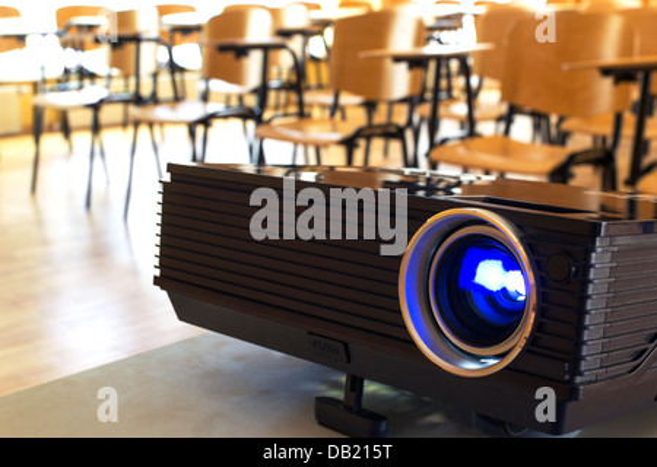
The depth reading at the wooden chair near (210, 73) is 4.97 metres.
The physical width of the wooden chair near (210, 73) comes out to 0.38 metres.
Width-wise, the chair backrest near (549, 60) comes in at 0.39 metres.
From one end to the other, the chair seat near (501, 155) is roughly 0.38 metres.
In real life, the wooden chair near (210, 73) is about 0.91 metres long.
